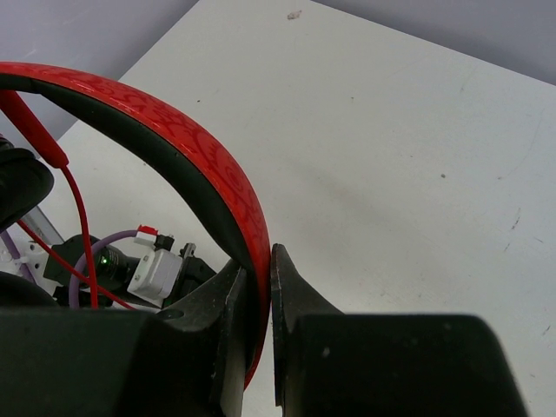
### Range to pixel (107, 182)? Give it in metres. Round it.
About 0.67 m.

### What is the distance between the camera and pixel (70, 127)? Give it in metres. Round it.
About 0.77 m.

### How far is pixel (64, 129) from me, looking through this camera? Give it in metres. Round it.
About 0.79 m.

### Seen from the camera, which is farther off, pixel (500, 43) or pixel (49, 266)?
Pixel (500, 43).

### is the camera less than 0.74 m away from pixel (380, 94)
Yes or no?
Yes.

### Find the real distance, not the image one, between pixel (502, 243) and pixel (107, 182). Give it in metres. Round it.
About 0.68 m.

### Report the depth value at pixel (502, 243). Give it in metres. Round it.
About 0.44 m.

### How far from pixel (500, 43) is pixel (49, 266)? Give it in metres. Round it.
About 0.69 m.

